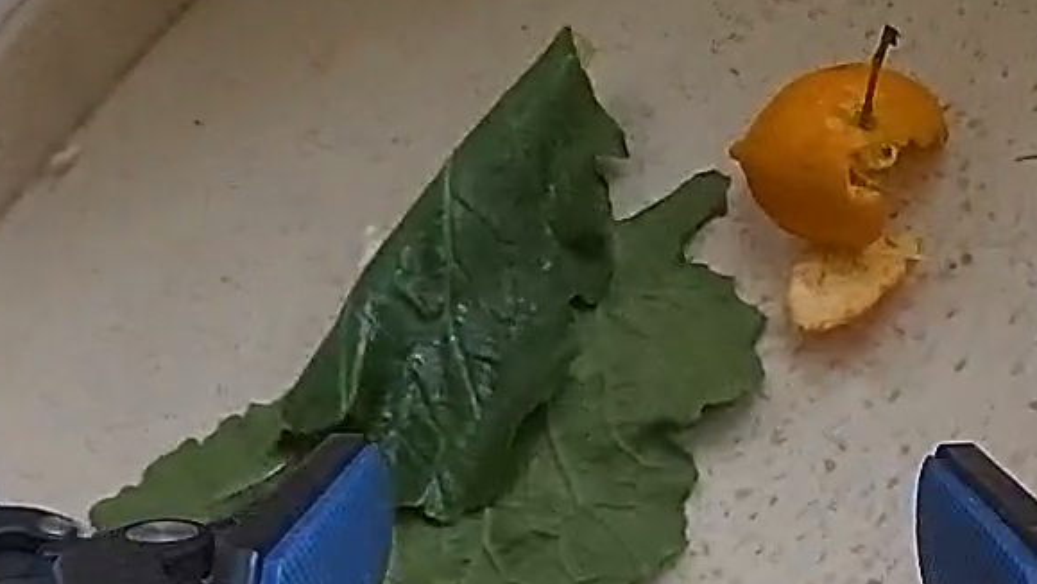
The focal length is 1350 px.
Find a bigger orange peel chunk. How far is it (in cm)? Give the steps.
Position in the image: (819, 158)
Endpoints: (780, 226), (896, 69)
Span in pixels = √((896 - 780)² + (226 - 69)²) = 195 px
Actual span ≈ 3.4 cm
Depth = focal length · actual span / span in pixels = 1350 · 3.4 / 195 = 23.5 cm
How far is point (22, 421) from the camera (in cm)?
32.7
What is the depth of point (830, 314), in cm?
22.3
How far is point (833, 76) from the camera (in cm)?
23.6
